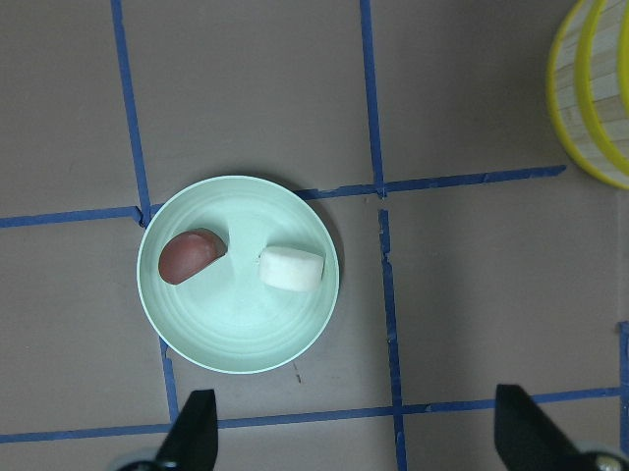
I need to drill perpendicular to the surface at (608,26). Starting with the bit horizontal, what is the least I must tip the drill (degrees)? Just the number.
4
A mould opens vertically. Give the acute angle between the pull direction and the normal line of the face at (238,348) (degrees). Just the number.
29
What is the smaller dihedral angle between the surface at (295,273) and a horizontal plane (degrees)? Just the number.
6
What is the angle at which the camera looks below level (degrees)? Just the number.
83
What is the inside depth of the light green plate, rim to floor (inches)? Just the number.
0.9
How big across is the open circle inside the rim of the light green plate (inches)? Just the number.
7.5
